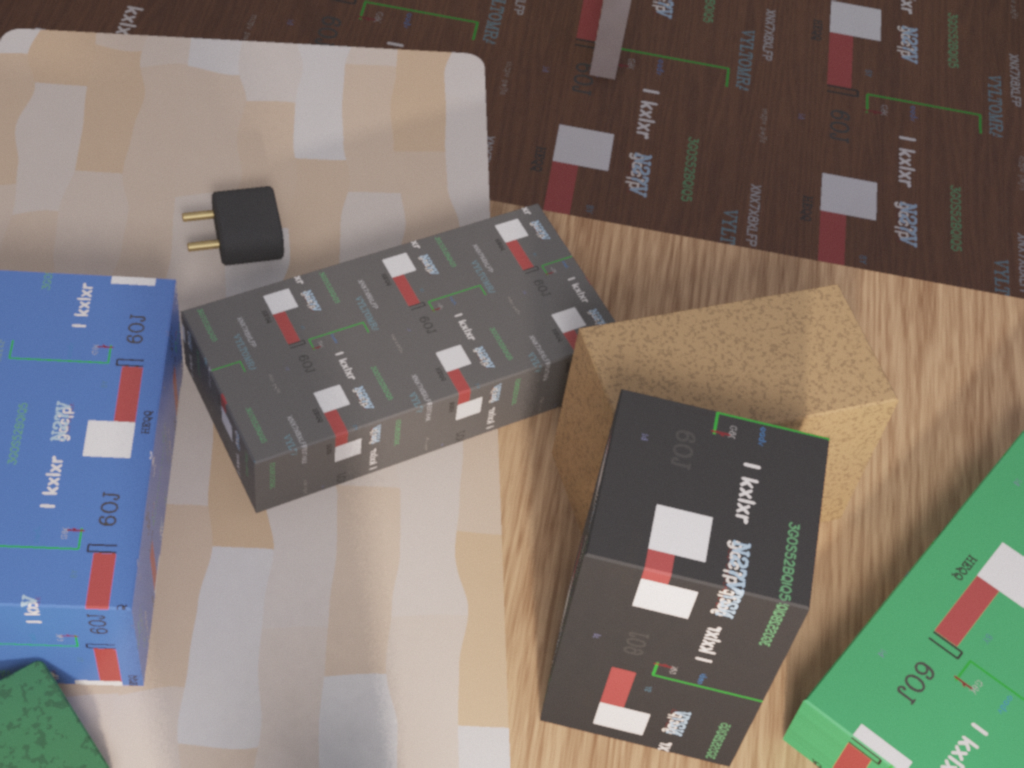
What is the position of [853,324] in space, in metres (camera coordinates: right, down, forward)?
(0.142, -0.025, 0.692)

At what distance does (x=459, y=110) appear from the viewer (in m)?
0.871

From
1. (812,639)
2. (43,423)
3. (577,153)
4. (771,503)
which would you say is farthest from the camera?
(577,153)

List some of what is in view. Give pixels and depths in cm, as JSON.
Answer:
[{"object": "plug", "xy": [242, 226], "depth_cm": 78.0}]

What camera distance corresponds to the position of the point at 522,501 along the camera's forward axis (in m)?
0.731

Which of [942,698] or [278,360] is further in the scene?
[278,360]

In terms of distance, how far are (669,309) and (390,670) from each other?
0.237 metres

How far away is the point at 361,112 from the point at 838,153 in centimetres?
126.6

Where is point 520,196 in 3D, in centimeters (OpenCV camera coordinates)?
(1.0, -21.7, 192.9)

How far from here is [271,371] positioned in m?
0.709

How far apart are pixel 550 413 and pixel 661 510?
18.8cm

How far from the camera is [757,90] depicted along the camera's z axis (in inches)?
81.88

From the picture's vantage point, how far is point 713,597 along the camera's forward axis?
0.569 m

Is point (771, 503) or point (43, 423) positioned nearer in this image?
point (771, 503)

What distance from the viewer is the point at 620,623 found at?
0.596 m

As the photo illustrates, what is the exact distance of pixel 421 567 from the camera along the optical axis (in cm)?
70.5

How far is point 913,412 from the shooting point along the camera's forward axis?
0.784 meters

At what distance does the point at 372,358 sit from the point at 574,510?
0.110 meters
